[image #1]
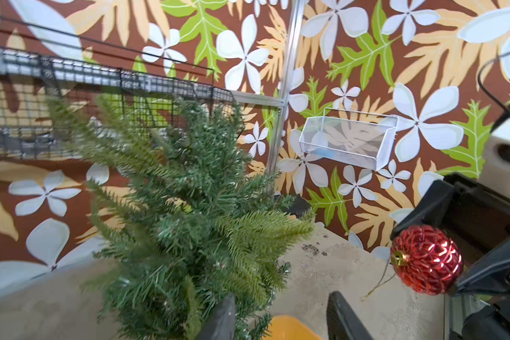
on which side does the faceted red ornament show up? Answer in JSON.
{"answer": "right"}
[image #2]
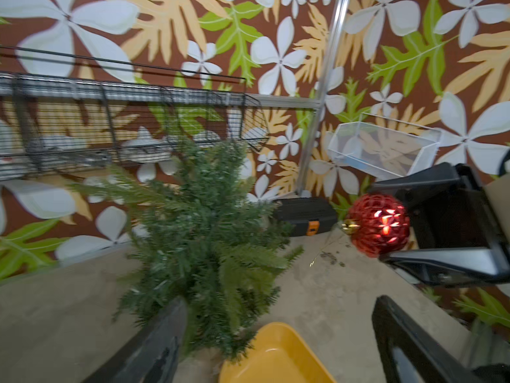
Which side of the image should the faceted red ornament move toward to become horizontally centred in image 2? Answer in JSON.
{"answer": "left"}
